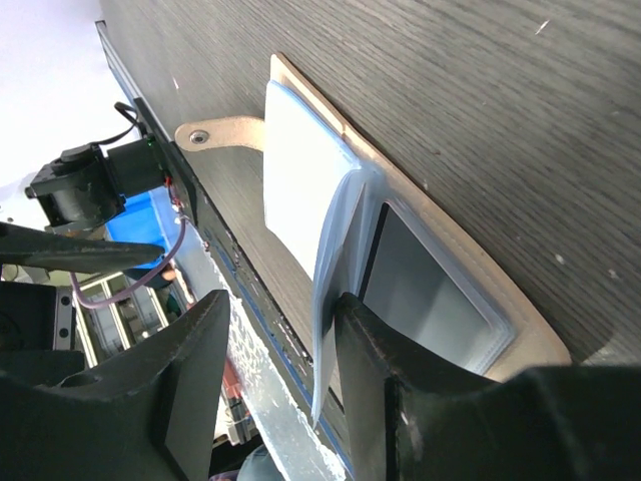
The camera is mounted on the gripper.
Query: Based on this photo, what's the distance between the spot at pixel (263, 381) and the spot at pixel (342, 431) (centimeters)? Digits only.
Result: 22.3
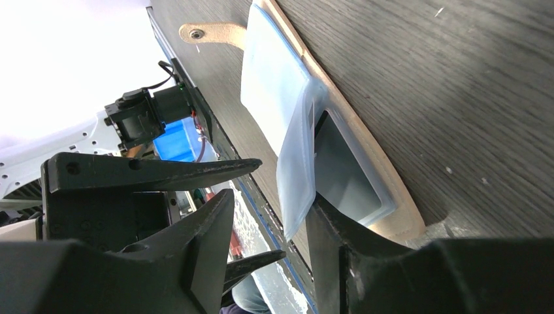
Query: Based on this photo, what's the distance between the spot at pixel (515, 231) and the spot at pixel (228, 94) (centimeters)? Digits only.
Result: 28.1
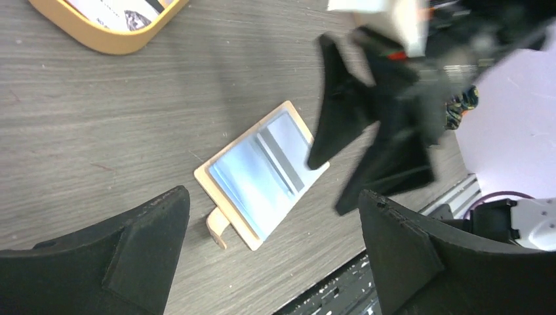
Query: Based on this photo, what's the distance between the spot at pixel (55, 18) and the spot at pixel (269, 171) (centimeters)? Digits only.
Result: 22.6
